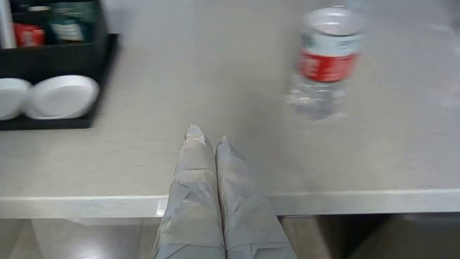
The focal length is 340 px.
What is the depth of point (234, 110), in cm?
45.9
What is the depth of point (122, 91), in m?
0.503
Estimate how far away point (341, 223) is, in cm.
60.2
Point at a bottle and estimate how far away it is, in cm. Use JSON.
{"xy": [336, 22], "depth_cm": 34.9}
